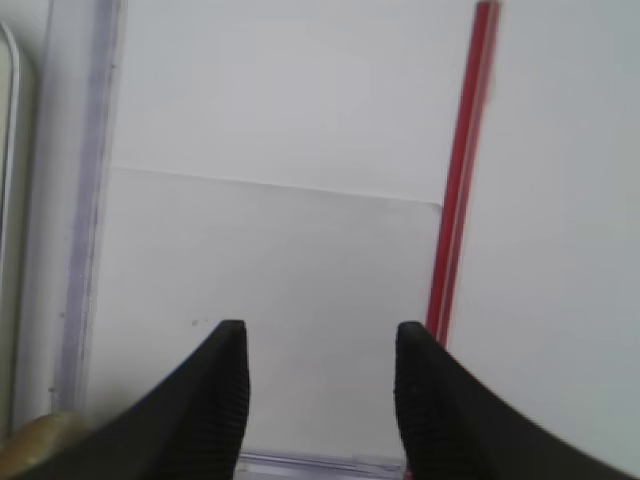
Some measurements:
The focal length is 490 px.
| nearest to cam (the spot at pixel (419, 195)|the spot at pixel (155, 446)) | The spot at pixel (155, 446) |
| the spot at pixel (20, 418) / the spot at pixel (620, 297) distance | 11 inches |
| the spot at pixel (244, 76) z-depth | 8 inches |
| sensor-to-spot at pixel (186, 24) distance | 8 inches |
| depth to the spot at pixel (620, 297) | 9 inches |
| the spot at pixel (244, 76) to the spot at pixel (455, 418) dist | 7 inches |
